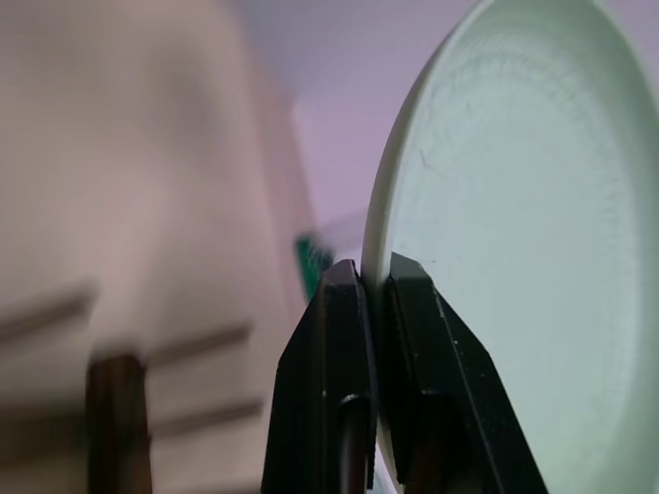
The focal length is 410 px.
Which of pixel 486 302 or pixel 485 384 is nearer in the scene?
pixel 485 384

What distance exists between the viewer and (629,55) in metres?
0.160

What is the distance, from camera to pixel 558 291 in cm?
16.4

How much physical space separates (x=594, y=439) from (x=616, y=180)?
4.43 inches

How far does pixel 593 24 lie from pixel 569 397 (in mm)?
144

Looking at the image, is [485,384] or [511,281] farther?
[511,281]

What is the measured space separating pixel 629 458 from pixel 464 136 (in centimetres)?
14.2

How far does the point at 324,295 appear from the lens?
0.246ft

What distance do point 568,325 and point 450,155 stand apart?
3.76 inches

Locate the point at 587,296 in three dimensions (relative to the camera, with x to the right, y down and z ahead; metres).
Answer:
(0.114, 0.022, 0.175)

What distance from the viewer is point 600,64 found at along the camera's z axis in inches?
6.31

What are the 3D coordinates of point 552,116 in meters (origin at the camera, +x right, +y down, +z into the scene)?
(0.088, -0.050, 0.156)

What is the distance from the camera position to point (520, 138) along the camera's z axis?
14.7 cm

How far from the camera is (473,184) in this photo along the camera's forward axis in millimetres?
133

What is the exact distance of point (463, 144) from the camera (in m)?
0.130

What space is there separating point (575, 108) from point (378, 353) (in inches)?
5.77

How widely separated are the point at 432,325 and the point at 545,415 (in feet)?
0.383

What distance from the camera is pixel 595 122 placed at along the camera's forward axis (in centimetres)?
17.1

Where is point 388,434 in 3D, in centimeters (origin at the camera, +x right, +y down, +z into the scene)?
(1.1, 3.3, 7.1)

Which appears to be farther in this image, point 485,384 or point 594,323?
point 594,323

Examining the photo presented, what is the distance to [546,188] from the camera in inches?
6.21
